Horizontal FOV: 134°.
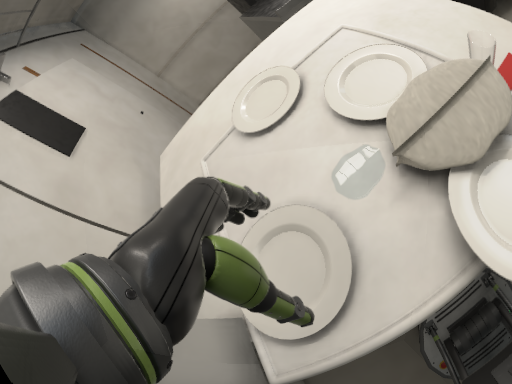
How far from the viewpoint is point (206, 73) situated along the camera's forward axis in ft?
11.423

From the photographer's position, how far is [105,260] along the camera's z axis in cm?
6.5

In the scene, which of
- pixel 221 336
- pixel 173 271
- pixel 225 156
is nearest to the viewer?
pixel 173 271

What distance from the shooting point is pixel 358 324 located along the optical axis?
296 millimetres

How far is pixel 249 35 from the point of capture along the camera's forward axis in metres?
3.207

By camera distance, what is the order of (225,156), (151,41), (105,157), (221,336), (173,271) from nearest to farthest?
(173,271)
(221,336)
(225,156)
(105,157)
(151,41)

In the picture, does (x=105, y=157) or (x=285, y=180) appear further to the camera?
(x=105, y=157)

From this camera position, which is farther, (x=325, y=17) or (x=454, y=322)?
(x=325, y=17)

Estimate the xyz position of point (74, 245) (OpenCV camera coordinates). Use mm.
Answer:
(-730, 215, 652)

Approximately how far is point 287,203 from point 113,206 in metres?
0.922

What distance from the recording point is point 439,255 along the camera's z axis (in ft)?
0.825

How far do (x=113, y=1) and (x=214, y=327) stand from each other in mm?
4199

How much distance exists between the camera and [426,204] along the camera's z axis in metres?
0.294

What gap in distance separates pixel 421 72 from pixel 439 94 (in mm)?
110

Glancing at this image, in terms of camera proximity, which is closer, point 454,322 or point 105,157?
point 454,322

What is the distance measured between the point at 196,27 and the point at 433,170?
3922 mm

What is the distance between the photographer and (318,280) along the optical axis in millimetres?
374

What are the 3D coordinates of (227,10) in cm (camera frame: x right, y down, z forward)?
(-47.6, -303.2, 276.6)

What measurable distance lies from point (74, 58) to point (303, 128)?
258.7 cm

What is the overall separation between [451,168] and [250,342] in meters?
0.543

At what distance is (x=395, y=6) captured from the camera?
496 millimetres

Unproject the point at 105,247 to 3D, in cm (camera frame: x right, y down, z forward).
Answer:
(-65.2, 24.1, 77.5)

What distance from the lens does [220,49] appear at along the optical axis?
3.246 meters
